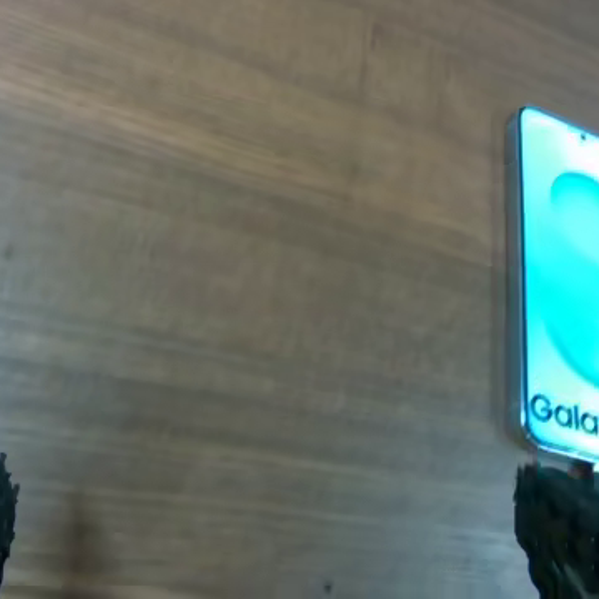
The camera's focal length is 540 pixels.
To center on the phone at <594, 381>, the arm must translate right.
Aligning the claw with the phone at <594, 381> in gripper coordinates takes 10.9 cm to the right and 3.3 cm down.
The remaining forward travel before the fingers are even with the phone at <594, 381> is 8.2 cm.
